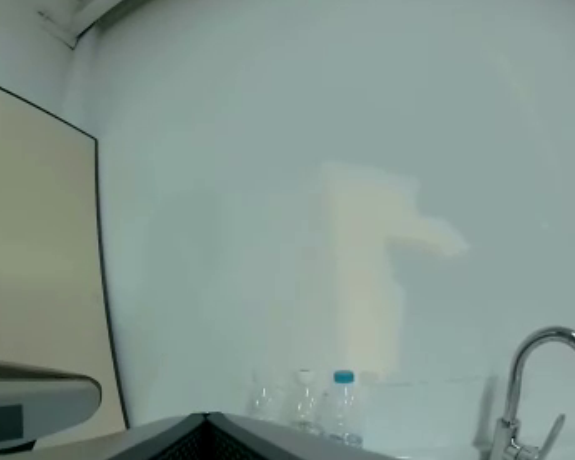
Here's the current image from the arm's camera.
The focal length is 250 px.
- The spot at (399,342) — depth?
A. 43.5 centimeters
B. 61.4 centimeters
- A.
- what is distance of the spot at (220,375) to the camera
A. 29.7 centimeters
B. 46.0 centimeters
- B.
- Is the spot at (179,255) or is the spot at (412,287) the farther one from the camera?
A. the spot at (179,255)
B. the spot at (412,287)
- A.
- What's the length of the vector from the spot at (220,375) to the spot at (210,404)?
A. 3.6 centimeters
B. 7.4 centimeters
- B.
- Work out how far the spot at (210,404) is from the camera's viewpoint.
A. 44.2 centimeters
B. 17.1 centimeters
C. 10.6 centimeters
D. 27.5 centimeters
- A.
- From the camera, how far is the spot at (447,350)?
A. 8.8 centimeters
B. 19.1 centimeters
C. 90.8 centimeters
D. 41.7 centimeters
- D.
